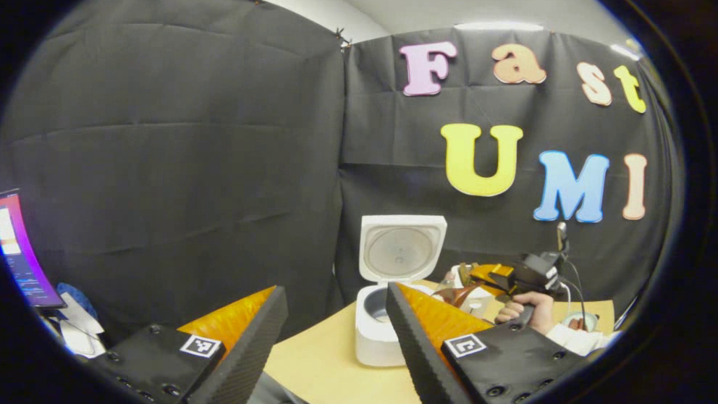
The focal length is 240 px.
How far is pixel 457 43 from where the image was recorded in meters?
0.85

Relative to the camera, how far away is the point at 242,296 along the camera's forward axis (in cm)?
80.7

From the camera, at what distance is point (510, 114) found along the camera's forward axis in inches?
30.97

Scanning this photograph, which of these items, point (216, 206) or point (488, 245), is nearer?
point (216, 206)

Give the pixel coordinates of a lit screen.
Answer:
[18,248]

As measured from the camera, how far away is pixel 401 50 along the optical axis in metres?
1.02

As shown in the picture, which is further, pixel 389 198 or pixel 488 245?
pixel 389 198

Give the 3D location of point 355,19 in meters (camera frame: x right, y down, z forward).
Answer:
(0.033, -2.593, 2.038)

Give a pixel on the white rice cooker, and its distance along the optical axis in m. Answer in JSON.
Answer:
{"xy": [380, 342], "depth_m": 0.435}

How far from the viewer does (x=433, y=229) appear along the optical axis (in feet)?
2.23

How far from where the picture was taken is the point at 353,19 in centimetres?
200.6

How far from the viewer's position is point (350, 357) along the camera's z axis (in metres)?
0.54

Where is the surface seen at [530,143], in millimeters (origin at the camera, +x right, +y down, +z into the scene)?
(741, -258, 758)

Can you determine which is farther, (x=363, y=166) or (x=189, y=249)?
(x=363, y=166)

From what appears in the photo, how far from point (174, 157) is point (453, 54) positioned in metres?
1.32

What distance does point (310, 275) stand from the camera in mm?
1127

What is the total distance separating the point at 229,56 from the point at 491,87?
114.5cm

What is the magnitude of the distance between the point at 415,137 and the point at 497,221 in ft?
1.93

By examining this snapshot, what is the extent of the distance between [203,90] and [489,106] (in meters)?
1.18
